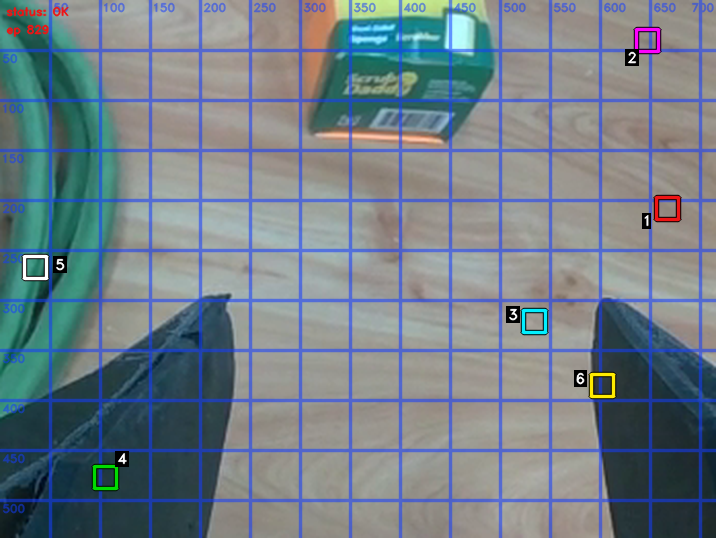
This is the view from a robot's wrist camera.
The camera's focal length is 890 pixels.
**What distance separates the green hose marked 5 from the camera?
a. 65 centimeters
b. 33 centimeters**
b. 33 centimeters

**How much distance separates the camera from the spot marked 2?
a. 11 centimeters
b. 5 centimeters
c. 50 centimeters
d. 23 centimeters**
c. 50 centimeters

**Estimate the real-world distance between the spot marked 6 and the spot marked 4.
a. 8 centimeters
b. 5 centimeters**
a. 8 centimeters

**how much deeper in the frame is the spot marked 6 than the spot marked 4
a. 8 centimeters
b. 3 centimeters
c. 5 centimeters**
c. 5 centimeters

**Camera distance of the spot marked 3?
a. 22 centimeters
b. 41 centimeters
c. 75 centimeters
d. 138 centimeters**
b. 41 centimeters

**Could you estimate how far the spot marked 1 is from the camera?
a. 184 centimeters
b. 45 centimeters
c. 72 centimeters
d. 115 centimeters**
b. 45 centimeters

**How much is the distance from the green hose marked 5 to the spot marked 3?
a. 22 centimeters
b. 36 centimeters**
a. 22 centimeters

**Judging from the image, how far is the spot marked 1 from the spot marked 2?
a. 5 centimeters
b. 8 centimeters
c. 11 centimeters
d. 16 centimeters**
c. 11 centimeters

